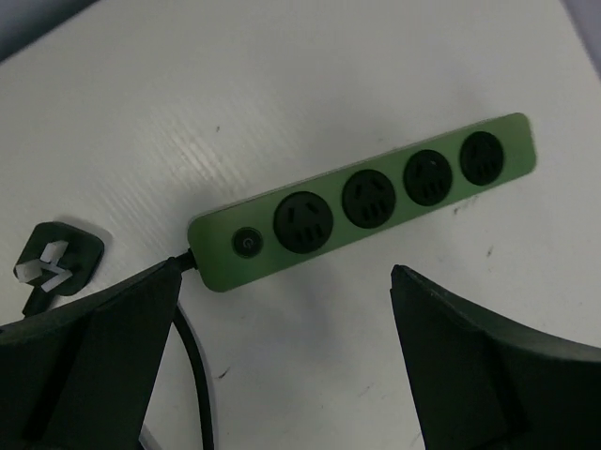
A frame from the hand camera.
Operator: Euclidean distance, fingertips → the plug @ (59, 260)? In cm, please. Digits only.
Robot: 13.7
Operator: is the green power strip @ (237, 247) left of the jaws
Robot: Yes
Operator: Along the approach axis only, how far from the fingertips to the green power strip @ (237, 247)? In cm, please. Digits only.
Robot: 4.4
